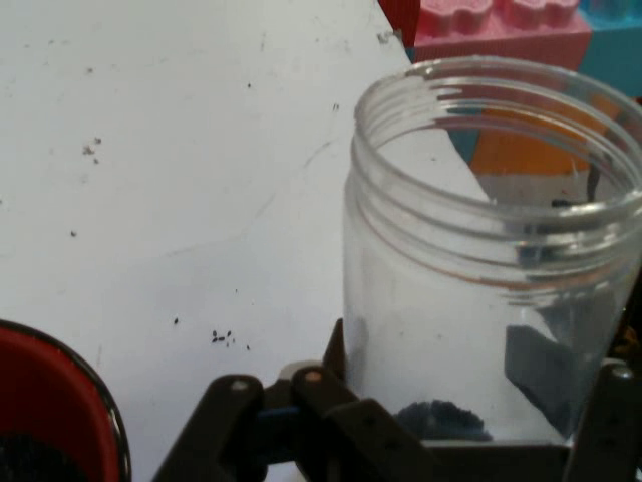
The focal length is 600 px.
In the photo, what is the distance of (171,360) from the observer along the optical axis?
0.293 meters

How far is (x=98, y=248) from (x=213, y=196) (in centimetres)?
7.2

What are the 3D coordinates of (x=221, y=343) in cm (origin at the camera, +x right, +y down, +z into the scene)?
(-4.9, 5.0, 29.9)

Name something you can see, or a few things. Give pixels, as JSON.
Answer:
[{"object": "jar", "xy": [482, 291]}]

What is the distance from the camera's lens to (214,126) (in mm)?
412

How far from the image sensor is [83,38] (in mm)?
480

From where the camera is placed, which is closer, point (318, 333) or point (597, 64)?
point (318, 333)

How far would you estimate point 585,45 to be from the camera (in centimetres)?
100.0

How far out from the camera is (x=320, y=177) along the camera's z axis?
1.247 feet

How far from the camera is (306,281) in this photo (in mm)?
325

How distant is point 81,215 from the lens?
35.5 centimetres

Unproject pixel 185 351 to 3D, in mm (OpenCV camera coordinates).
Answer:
(-66, 54, 296)

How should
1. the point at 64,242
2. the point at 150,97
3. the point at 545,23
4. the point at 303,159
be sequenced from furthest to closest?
1. the point at 545,23
2. the point at 150,97
3. the point at 303,159
4. the point at 64,242

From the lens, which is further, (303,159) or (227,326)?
(303,159)

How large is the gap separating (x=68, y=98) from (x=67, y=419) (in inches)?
10.63

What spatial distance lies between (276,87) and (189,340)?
0.713 ft

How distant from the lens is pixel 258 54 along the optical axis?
1.541 ft

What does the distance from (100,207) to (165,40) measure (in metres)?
0.184
